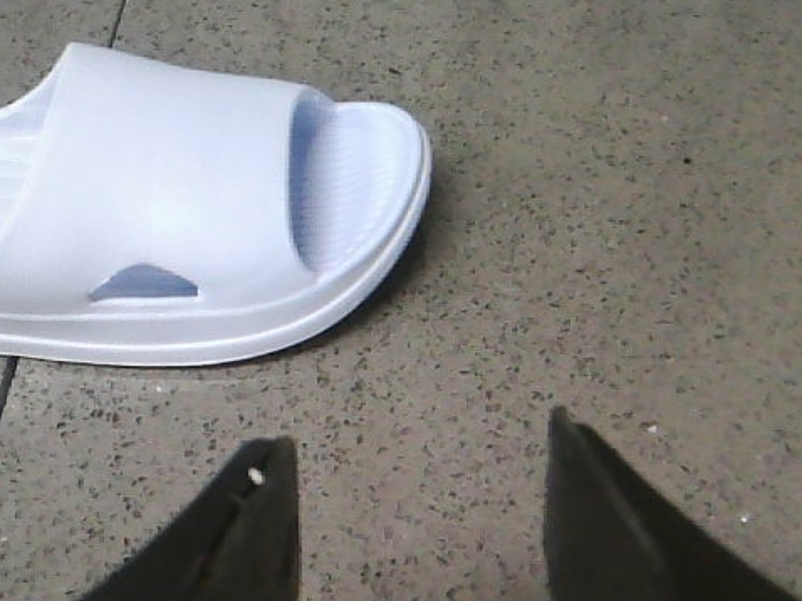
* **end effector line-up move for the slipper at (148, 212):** Left 0.079 m; up 0.000 m
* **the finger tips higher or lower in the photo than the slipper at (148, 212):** Lower
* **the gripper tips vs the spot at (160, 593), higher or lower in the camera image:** Higher
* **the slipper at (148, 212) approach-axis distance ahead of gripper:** 0.136 m
